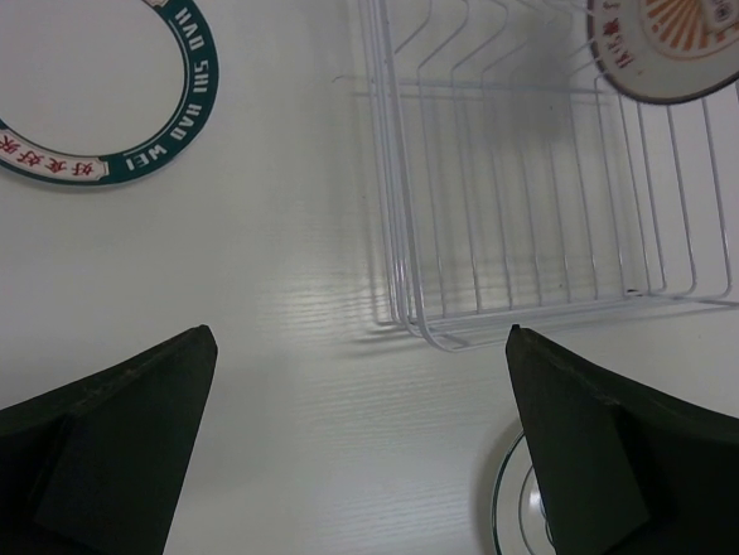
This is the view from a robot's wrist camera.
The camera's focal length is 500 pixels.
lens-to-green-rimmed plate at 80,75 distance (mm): 347
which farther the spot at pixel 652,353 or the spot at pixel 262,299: spot at pixel 652,353
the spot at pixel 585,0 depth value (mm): 491
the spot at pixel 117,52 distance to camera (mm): 356
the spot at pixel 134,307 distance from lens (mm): 343
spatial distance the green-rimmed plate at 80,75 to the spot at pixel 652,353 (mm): 534
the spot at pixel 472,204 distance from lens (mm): 426
